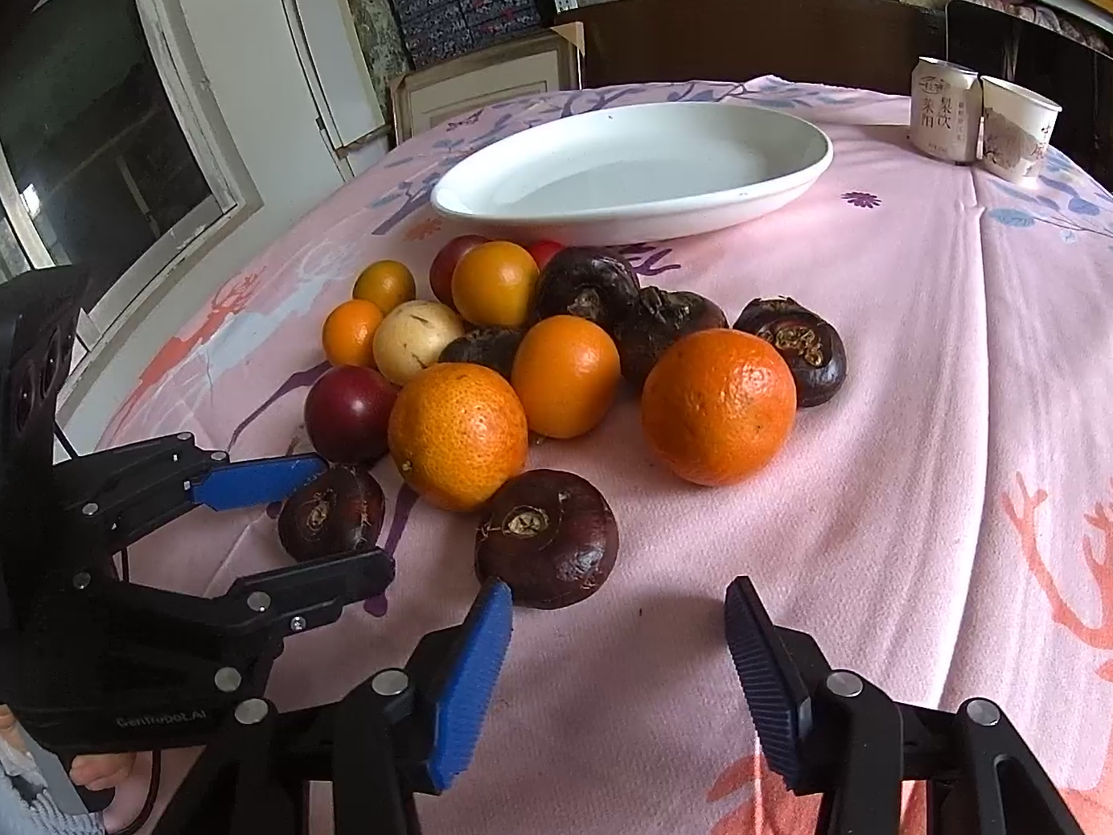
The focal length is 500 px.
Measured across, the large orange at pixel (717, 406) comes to 41 millimeters.
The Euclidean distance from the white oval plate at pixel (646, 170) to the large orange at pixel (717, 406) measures 256 millimeters.
